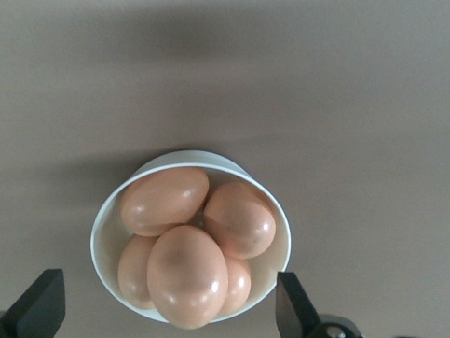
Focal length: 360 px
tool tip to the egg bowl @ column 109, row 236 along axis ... 6.8 centimetres
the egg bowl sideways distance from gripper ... left: 4.5 centimetres
